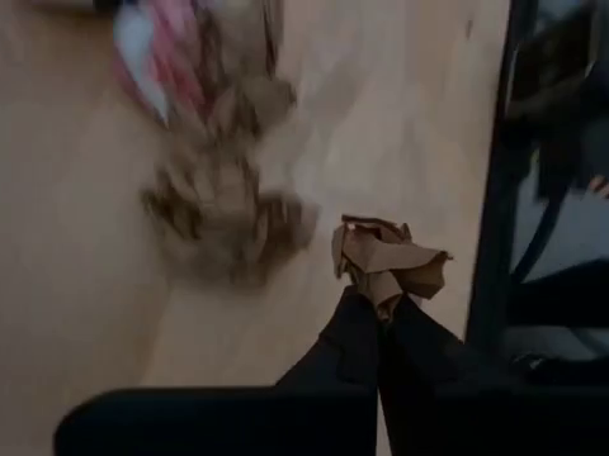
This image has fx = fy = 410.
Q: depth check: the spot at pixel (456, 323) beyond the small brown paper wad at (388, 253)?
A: Yes
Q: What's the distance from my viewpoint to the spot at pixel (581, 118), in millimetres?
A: 164
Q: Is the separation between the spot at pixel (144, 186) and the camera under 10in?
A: Yes
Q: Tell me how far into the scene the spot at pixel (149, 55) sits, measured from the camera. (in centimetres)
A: 12.9
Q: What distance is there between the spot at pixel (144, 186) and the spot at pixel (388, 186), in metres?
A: 0.095
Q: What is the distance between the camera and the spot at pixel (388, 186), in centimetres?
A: 17.3
